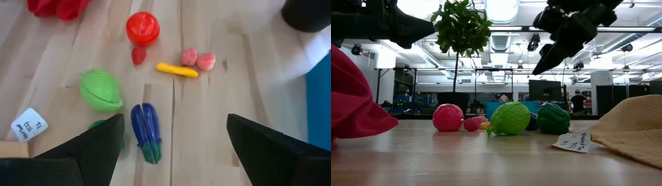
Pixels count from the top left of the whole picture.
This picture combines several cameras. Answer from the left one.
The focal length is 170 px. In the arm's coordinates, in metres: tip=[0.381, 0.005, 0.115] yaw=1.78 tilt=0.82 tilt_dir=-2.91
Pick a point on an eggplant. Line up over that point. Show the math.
Eggplant: pixel (145, 132)
Where the gripper would land: (174, 148)
Offset right in the image: about -0.033 m
Offset up in the image: about 0.014 m
Image right, in the arm's axes = (cos(yaw), sin(yaw)) = (cos(1.78), sin(1.78)) = (-0.208, 0.978)
Image up, in the arm's axes = (-sin(yaw), cos(yaw)) = (-0.978, -0.208)
Move = offset right * image right + offset up * image up = -0.033 * (-0.208, 0.978) + 0.014 * (-0.978, -0.208) = (-0.007, -0.035) m
Goal = tip + move = (0.381, 0.005) + (-0.007, -0.035) = (0.374, -0.030) m
Length of the move = sqrt((-0.007)^2 + (-0.035)^2) = 0.036 m
Lined up to begin with (within 0.02 m)? 0.036 >= 0.02, so no
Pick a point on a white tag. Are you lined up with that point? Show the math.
White tag: pixel (28, 124)
Where the gripper would land: (174, 148)
Offset right in the image: about -0.199 m
Offset up in the image: about 0.030 m
Image right, in the arm's axes = (cos(yaw), sin(yaw)) = (cos(1.78), sin(1.78)) = (-0.208, 0.978)
Image up, in the arm's axes = (-sin(yaw), cos(yaw)) = (-0.978, -0.208)
Move = offset right * image right + offset up * image up = -0.199 * (-0.208, 0.978) + 0.030 * (-0.978, -0.208) = (0.012, -0.201) m
Goal = tip + move = (0.381, 0.005) + (0.012, -0.201) = (0.393, -0.196) m
Length of the move = sqrt(0.012^2 + (-0.201)^2) = 0.201 m
Lined up (within 0.02 m)? 0.201 >= 0.02, so no
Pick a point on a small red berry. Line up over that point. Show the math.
Small red berry: pixel (138, 55)
Where the gripper would land: (174, 148)
Offset right in the image: about -0.052 m
Offset up in the image: about 0.135 m
Image right, in the arm's axes = (cos(yaw), sin(yaw)) = (cos(1.78), sin(1.78)) = (-0.208, 0.978)
Image up, in the arm's axes = (-sin(yaw), cos(yaw)) = (-0.978, -0.208)
Move = offset right * image right + offset up * image up = -0.052 * (-0.208, 0.978) + 0.135 * (-0.978, -0.208) = (-0.121, -0.079) m
Goal = tip + move = (0.381, 0.005) + (-0.121, -0.079) = (0.260, -0.074) m
Length of the move = sqrt((-0.121)^2 + (-0.079)^2) = 0.145 m
Lined up to begin with (within 0.02 m)? 0.145 >= 0.02, so no
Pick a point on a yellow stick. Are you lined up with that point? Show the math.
Yellow stick: pixel (176, 69)
Where the gripper would land: (174, 148)
Offset right in the image: about 0.007 m
Offset up in the image: about 0.113 m
Image right, in the arm's axes = (cos(yaw), sin(yaw)) = (cos(1.78), sin(1.78)) = (-0.208, 0.978)
Image up, in the arm's axes = (-sin(yaw), cos(yaw)) = (-0.978, -0.208)
Move = offset right * image right + offset up * image up = 0.007 * (-0.208, 0.978) + 0.113 * (-0.978, -0.208) = (-0.112, -0.017) m
Goal = tip + move = (0.381, 0.005) + (-0.112, -0.017) = (0.269, -0.012) m
Length of the move = sqrt((-0.112)^2 + (-0.017)^2) = 0.113 m
Lined up (within 0.02 m)? 0.113 >= 0.02, so no
